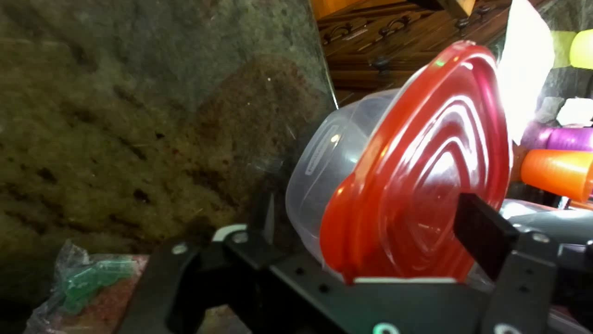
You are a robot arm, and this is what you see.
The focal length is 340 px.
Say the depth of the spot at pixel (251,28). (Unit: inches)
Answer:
8 inches
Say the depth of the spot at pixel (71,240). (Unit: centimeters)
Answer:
16 centimeters
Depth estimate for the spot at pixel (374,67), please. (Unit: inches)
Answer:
21 inches
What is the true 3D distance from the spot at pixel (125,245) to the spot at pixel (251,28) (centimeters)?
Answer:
14 centimeters
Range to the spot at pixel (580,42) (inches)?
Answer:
22 inches
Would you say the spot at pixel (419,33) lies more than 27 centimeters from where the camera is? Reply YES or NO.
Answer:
YES
